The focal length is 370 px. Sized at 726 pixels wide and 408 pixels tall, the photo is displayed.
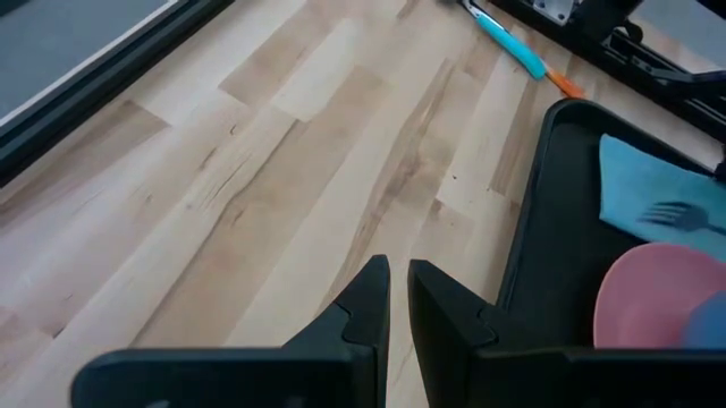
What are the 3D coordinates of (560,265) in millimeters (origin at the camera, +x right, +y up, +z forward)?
(182, -54, 340)

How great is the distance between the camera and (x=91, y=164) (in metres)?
0.268

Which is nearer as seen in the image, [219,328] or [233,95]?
[219,328]

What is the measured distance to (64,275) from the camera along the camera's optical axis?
0.236m

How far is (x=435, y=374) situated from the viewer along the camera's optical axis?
0.252 feet

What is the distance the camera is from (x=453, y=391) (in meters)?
0.066

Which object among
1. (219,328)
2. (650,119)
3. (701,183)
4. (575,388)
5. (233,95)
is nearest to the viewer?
(575,388)

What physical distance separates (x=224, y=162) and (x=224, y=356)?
0.937 feet

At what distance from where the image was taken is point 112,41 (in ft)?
0.998

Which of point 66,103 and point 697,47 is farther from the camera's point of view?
point 697,47

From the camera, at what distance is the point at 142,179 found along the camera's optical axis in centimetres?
27.4

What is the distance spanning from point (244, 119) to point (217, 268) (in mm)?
132

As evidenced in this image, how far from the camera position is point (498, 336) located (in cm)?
6.1

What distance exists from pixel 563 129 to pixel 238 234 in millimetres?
368

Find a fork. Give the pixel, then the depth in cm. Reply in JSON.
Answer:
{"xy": [675, 213], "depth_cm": 39.4}

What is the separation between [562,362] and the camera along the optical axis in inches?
1.40

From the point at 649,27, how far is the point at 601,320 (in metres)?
0.516

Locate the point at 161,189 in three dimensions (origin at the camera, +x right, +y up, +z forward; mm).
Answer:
(-153, 14, 275)
